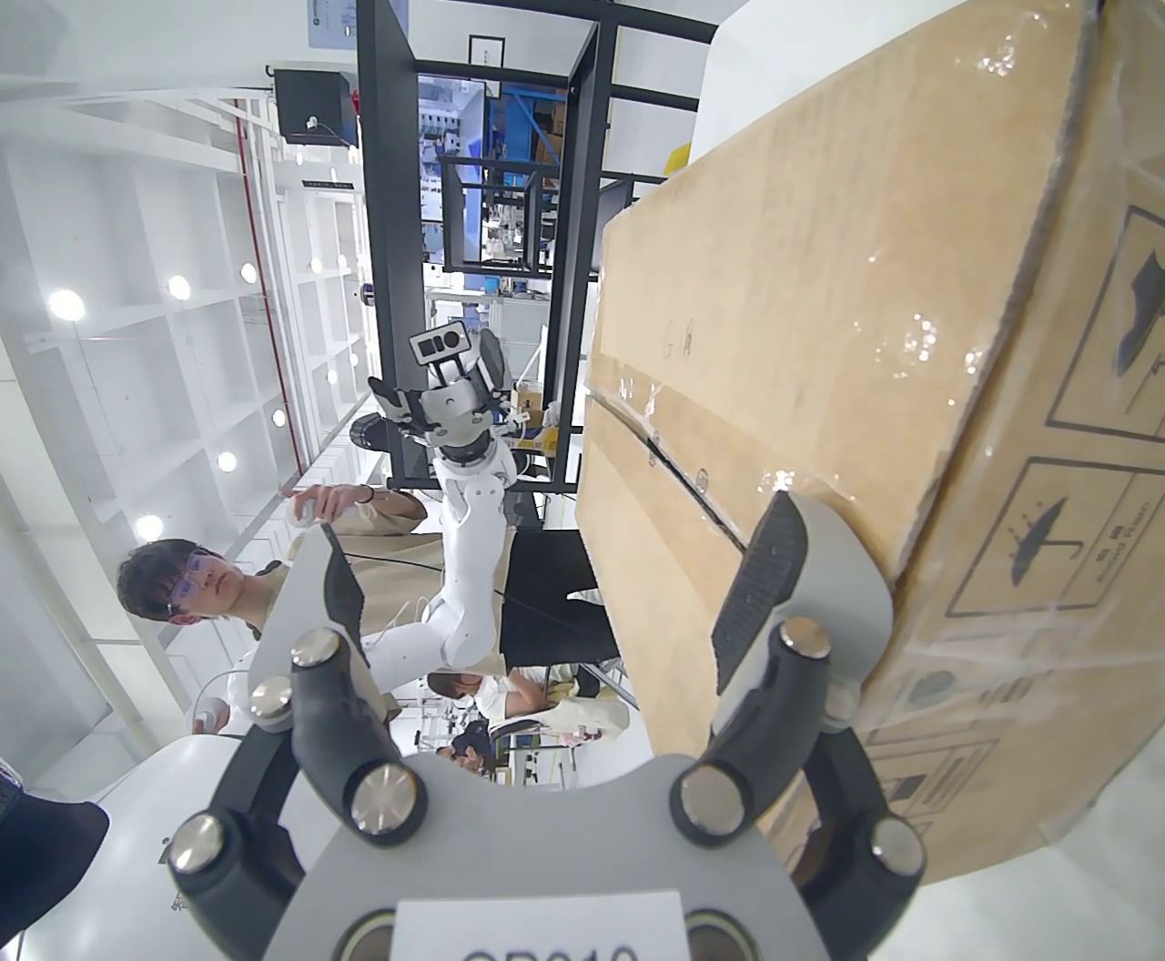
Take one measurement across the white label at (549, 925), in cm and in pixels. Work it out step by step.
Actual size: about 3.1 cm
Edge pixels: (395, 925), (684, 925)
Size in pixels = 684 - 395 = 289 px
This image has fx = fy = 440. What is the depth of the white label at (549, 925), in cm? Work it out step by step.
Depth = focal length * actual size / size in pixels = 440 * 3.1 / 289 = 4.7 cm
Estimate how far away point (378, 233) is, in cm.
68.8
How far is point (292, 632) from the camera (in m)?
0.08
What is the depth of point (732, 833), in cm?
5.4
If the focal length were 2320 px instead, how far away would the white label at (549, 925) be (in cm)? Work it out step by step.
Depth = focal length * actual size / size in pixels = 2320 * 3.1 / 289 = 24.9 cm
